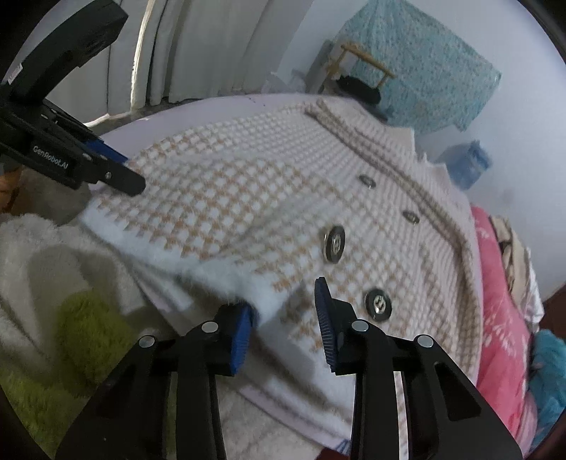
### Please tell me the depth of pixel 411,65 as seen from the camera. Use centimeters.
About 112.0 cm

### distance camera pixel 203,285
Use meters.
About 0.100 m

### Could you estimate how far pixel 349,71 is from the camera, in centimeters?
About 141.4 cm

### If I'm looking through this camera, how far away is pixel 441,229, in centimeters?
About 27.6 cm

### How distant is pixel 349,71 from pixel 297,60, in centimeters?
About 44.4 cm

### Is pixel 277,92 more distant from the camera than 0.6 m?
Yes

